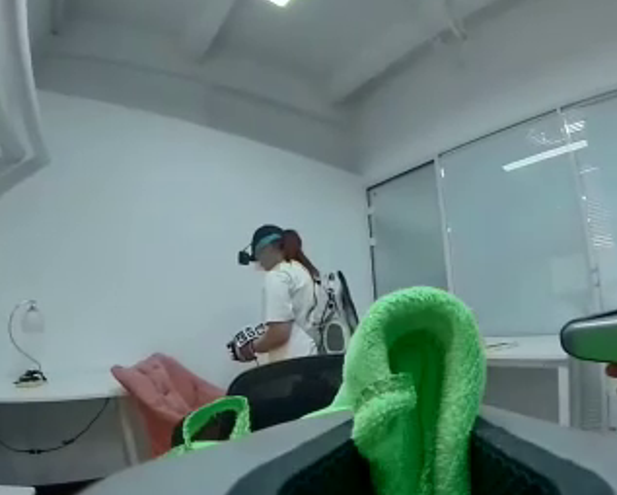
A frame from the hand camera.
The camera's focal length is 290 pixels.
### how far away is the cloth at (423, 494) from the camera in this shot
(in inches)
Depth: 3.0 in.

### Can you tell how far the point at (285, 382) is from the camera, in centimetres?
The point at (285, 382) sits about 52.9 cm away.

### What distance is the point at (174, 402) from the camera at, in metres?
Looks like 1.453 m.

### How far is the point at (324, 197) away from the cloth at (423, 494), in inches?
I get 117.9 in.

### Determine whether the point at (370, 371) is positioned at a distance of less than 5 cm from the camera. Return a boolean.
False

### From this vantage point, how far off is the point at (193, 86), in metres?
Around 2.530 m.

